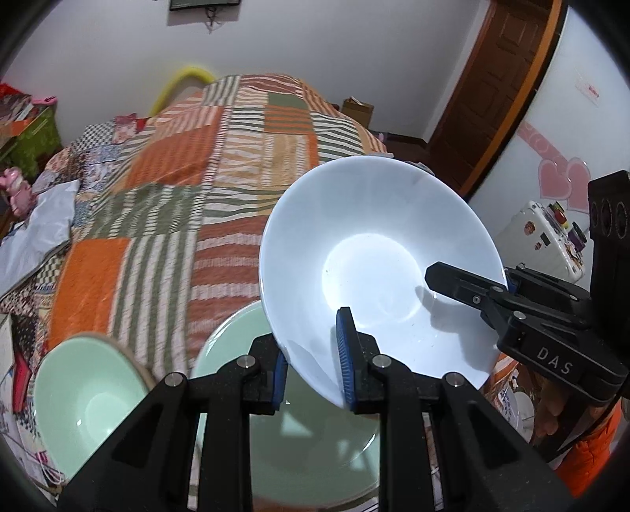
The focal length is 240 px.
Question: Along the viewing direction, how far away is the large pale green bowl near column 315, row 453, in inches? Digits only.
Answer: 5.9

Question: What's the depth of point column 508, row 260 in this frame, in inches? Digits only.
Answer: 29.2

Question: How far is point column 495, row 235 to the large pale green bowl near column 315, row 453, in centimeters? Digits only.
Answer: 142.4

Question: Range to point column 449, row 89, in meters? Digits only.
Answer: 1.602

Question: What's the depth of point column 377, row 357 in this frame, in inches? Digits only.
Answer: 3.1

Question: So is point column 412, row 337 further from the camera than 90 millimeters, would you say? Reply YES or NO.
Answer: YES.

